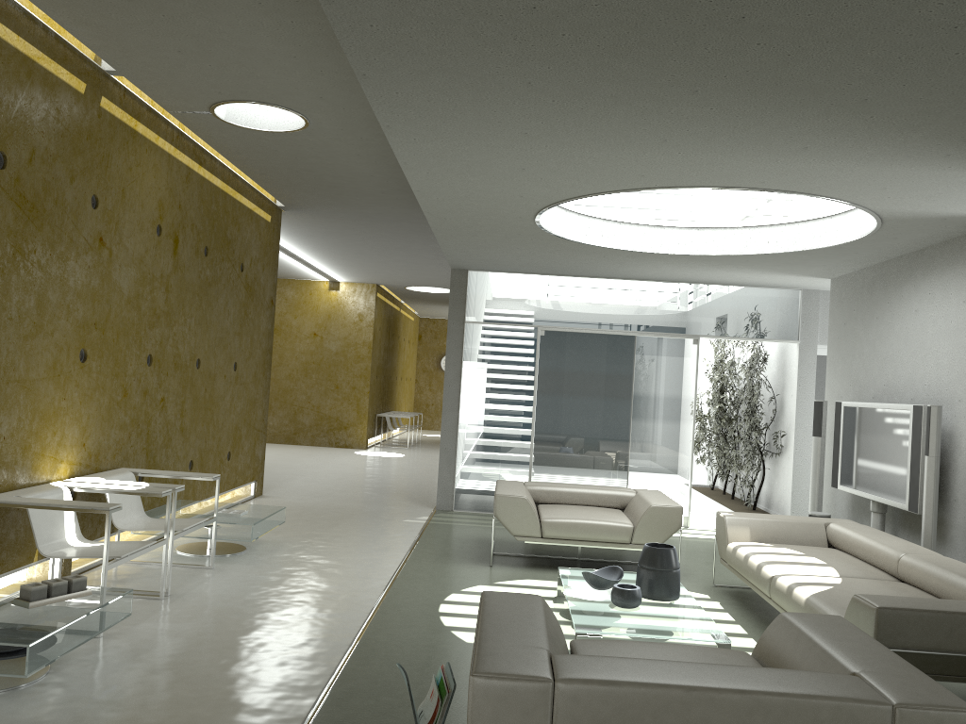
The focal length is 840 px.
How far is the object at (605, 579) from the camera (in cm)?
519.3
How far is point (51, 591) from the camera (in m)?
3.839
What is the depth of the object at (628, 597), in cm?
480.6
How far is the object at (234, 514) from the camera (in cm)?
643.1
